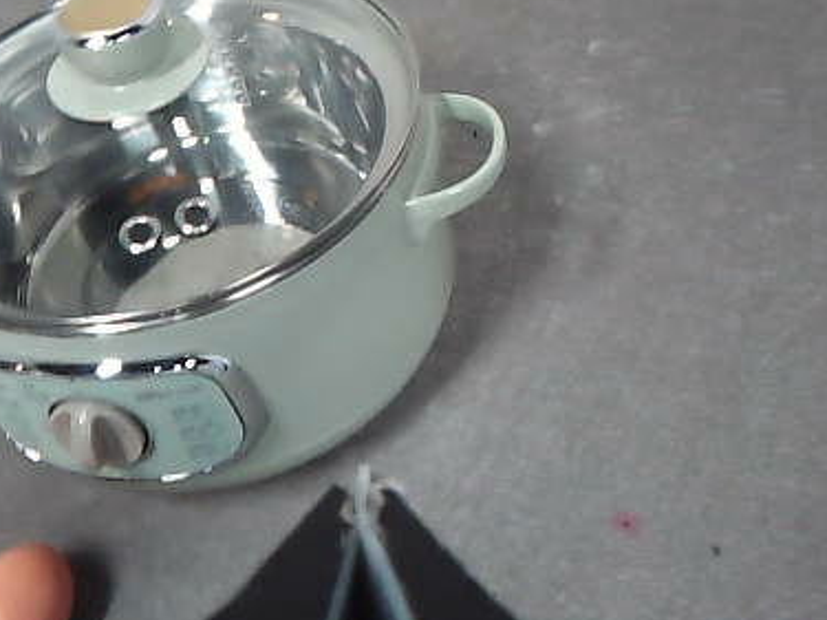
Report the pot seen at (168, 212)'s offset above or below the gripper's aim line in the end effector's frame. 0.070 m down
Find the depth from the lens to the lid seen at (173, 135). 0.503 m
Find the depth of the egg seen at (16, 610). 0.408 m
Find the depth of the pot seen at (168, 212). 0.533 m
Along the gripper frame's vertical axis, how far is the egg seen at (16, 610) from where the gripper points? 0.187 m down
